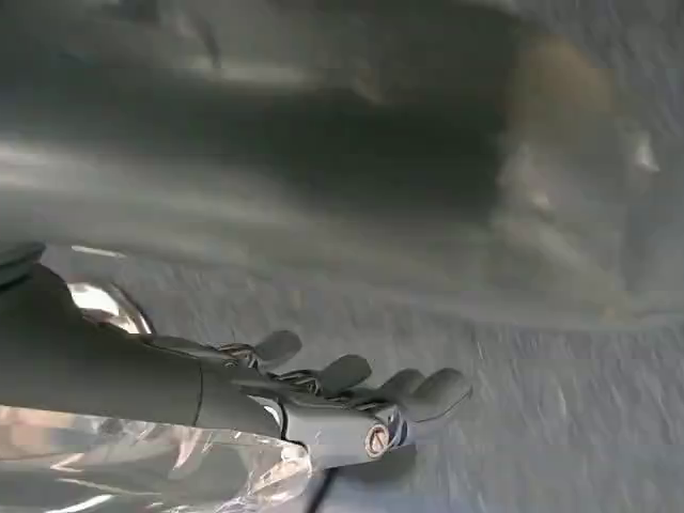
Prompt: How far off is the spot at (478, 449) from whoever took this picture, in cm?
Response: 90.1

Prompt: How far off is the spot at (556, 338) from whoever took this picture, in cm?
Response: 77.7

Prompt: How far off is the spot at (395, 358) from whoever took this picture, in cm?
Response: 92.7

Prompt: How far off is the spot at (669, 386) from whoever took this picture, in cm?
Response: 72.1

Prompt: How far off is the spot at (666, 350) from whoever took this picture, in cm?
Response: 70.5

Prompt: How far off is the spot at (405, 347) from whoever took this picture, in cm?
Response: 91.0

